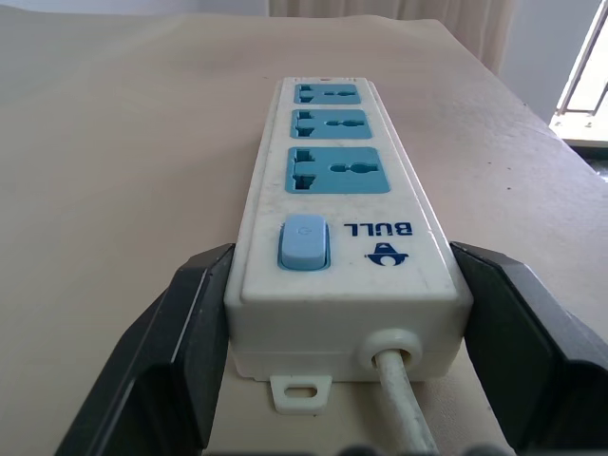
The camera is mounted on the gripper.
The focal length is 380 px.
The actual distance between point (x=320, y=439) and point (x=459, y=397) is close to 4.0 centimeters.
Between point (x=575, y=186) and point (x=592, y=266), the nearer to the camera turns out to be point (x=592, y=266).
The z-distance from the camera to point (x=459, y=397) is 10.1 centimeters.
Given point (x=320, y=439) and point (x=493, y=183), the farther one from the lens is point (x=493, y=183).
The range from the camera to point (x=347, y=111) is 17.8 centimeters.
Along the camera's viewing axis, point (x=472, y=18) is 108.7 centimeters out.
Between point (x=472, y=18) and point (x=592, y=266), the distance is 120.2 centimeters.
